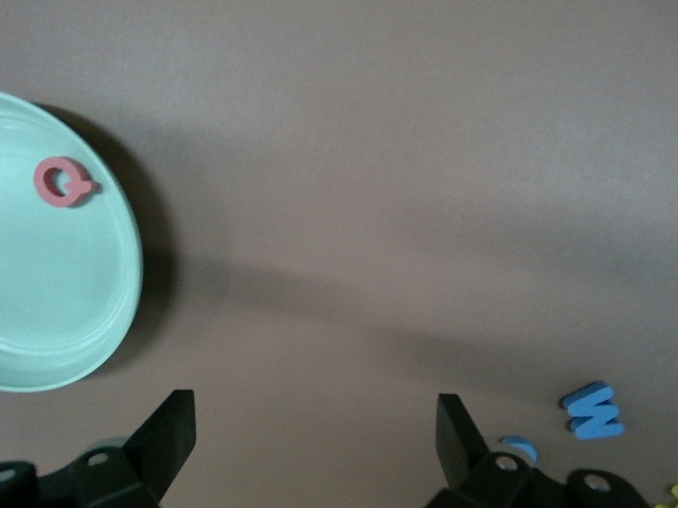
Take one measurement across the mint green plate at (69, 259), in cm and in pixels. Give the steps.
Physical size ~ 16.6 cm
Edge pixels: (70, 129), (70, 382)
Size in pixels = 382 - 129 = 253 px
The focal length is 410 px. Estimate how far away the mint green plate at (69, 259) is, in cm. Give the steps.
Distance = focal length * physical size / size in pixels = 410 * 16.6 / 253 = 26.9 cm
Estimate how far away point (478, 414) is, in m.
0.294
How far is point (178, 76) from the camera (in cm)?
25.4
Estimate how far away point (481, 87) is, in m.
0.243
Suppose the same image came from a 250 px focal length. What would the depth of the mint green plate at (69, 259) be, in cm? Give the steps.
Distance = focal length * physical size / size in pixels = 250 * 16.6 / 253 = 16.4 cm
